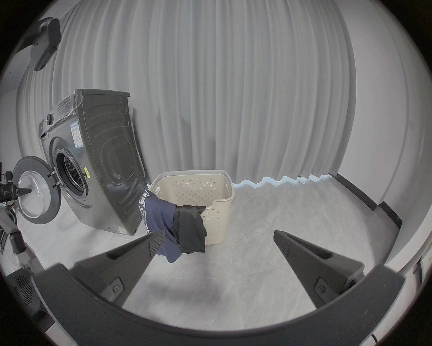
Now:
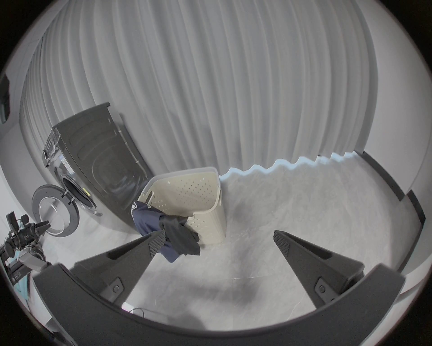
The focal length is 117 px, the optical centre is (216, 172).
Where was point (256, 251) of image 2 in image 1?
[254, 249]
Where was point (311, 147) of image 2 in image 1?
[294, 167]
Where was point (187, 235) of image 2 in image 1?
[201, 226]
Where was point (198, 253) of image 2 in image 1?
[203, 250]
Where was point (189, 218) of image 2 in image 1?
[207, 207]
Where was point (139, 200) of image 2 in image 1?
[150, 190]
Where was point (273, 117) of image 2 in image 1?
[266, 140]
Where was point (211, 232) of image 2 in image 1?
[219, 227]
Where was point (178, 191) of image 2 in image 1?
[182, 191]
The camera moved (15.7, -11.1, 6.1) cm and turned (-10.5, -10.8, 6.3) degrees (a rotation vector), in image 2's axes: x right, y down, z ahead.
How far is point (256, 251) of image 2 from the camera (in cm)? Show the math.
Same point in image 1: (254, 249)
Lens distortion: too large to triangulate
Estimated depth ≈ 51.5 cm
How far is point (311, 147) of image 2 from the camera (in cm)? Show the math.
Same point in image 1: (294, 167)
Lens distortion: too large to triangulate
Estimated depth ≈ 84.0 cm
